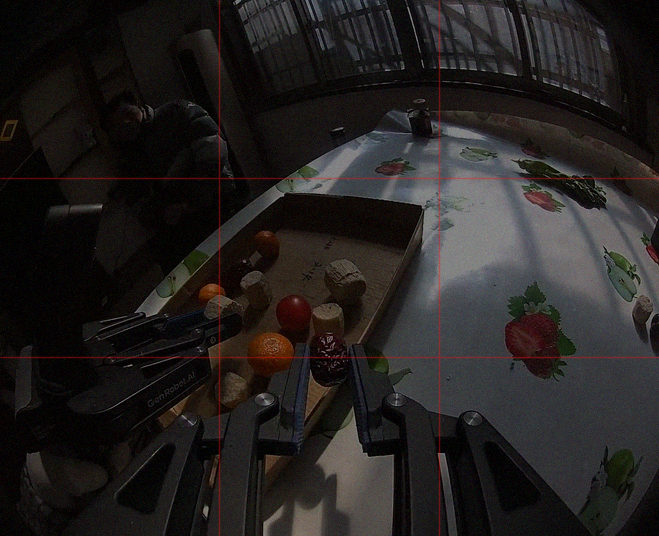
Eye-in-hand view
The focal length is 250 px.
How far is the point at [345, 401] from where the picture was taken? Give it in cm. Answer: 16.7
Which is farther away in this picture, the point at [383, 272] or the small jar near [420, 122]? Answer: small jar near [420, 122]
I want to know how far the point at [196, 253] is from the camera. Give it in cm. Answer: 33.0
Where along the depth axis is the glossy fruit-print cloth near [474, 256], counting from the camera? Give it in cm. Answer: 22.6
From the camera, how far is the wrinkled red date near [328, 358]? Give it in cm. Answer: 11.7
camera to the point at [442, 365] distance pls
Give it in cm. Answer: 16.5
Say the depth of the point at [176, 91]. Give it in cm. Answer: 115.6
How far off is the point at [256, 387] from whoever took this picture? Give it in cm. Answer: 18.6
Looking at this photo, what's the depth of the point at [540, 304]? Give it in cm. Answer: 16.5
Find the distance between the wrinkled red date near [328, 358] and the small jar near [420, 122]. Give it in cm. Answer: 63.4
